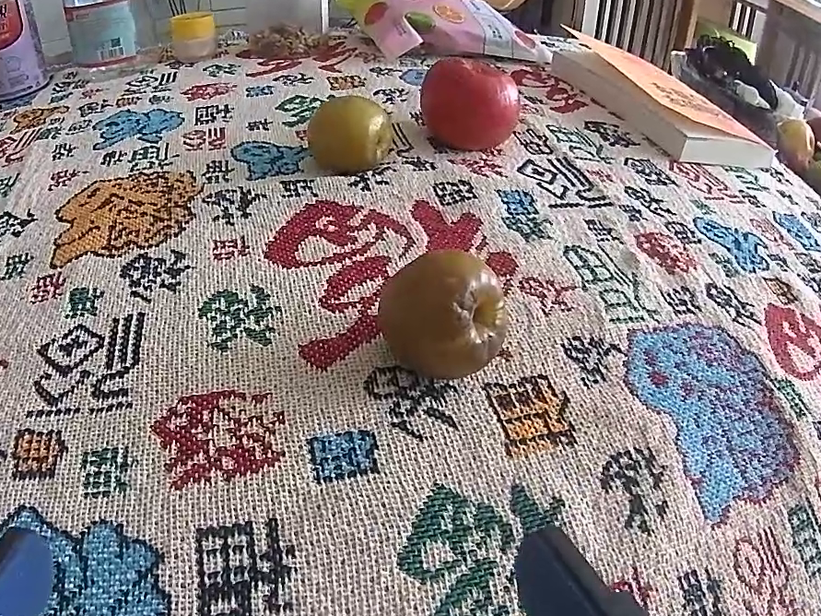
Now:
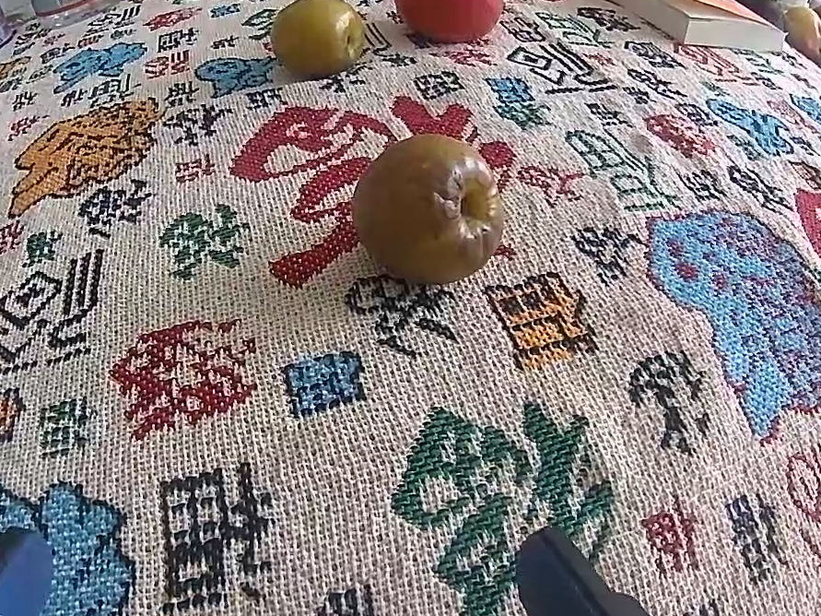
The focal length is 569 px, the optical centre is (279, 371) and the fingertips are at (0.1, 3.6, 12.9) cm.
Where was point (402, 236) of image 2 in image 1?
[422, 337]
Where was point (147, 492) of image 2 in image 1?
[184, 536]
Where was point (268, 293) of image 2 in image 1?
[297, 373]
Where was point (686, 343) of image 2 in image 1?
[652, 441]
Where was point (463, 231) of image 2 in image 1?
[473, 336]
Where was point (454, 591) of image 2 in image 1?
out of view
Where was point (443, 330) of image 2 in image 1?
[447, 419]
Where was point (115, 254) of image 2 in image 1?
[156, 319]
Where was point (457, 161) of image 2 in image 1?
[474, 276]
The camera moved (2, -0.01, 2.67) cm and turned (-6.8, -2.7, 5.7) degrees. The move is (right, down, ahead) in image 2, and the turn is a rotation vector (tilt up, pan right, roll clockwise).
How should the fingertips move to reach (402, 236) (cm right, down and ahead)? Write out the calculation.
In image 1: (422, 337)
Lens distortion: small
Corrected for the turn = (422, 337) rotated by (6.8, 2.7, -5.7) degrees = (446, 252)
Parallax in x = 446 - 402 = 44 px
Pixels from centre = 446 - 279 = 167 px
Depth = (focal length * move right - pixels from centre * move ahead) / parallax = (569 * 2 - 167 * 2.67) / 44 = (1138 - 445.89) / 44 = 692.11 / 44 = 15.7 cm
Right of the camera ≈ 3.5 cm
Down from the camera ≈ -3.9 cm
Offset = (right, down, depth) - fingertips = (3.5, -3.9, 15.7) - (0.1, 3.6, 12.9) = (3.4, -7.5, 2.8) cm
Between the fingers? no
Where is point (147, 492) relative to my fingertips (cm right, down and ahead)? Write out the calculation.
In image 1: (184, 536)
Lens distortion: small
Corrected for the turn = (184, 536) rotated by (6.8, 2.7, -5.7) degrees = (227, 471)
Parallax in x = 227 - 147 = 80 px
Pixels from centre = 227 - 279 = -52 px
Depth = (focal length * move right - pixels from centre * move ahead) / parallax = (569 * 2 - (-52) * 2.67) / 80 = (1138 - (-138.84)) / 80 = 1276.84 / 80 = 16.0 cm
Right of the camera = (x - centre x) * depth / focal length = (147 - 279) * 16.0 / 569 = -3.7 cm
Down from the camera = (y - centre y) * depth / focal length = (492 - 371) * 16.0 / 569 = 3.4 cm
Offset = (right, down, depth) - fingertips = (-3.7, 3.4, 16.0) - (0.1, 3.6, 12.9) = (-3.8, -0.2, 3.1) cm
Between the fingers? no
